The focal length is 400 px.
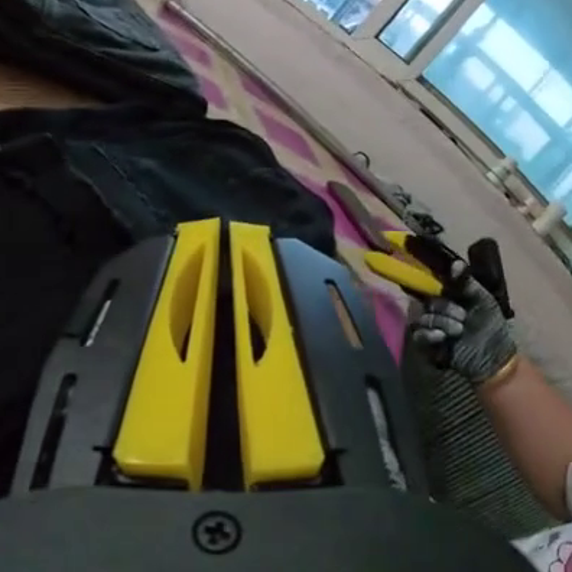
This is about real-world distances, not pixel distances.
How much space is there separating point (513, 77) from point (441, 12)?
1.171 ft

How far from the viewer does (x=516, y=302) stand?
1.29 m

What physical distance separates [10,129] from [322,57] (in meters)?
1.19

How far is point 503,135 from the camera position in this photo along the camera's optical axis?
1341 millimetres

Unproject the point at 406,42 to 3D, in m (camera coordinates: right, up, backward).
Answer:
(0.469, 0.867, -1.297)

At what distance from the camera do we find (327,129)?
1275mm

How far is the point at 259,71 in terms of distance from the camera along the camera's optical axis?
119.6cm

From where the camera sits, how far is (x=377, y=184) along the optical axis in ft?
3.92

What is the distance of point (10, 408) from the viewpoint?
0.18 m

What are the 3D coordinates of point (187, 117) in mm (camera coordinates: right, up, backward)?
(-132, 225, -507)

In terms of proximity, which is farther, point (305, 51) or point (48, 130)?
point (305, 51)

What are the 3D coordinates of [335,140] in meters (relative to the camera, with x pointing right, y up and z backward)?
(0.163, 0.447, -1.219)

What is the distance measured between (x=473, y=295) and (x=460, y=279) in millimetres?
24

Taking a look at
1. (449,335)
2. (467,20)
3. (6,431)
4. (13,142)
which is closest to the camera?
(6,431)

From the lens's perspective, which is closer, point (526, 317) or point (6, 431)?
point (6, 431)

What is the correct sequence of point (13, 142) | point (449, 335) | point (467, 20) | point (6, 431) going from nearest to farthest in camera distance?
point (6, 431), point (13, 142), point (449, 335), point (467, 20)

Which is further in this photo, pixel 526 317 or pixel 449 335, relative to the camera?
pixel 526 317

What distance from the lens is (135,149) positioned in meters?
0.40

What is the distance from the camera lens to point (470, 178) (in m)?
1.23

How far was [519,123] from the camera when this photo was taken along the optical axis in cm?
131.0

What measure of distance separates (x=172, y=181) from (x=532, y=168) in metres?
1.45

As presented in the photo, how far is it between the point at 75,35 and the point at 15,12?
0.08 m

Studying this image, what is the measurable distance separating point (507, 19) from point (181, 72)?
1345 millimetres
